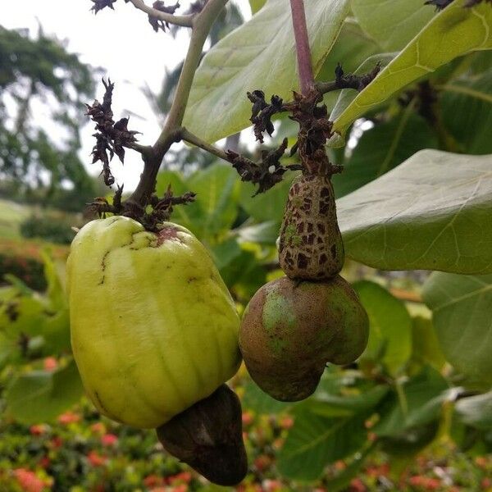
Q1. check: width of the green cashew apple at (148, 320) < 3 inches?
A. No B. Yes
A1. B.

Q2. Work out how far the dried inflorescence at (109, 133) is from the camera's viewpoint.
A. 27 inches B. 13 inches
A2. B.

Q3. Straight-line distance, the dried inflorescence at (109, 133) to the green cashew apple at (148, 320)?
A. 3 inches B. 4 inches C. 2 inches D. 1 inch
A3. A.

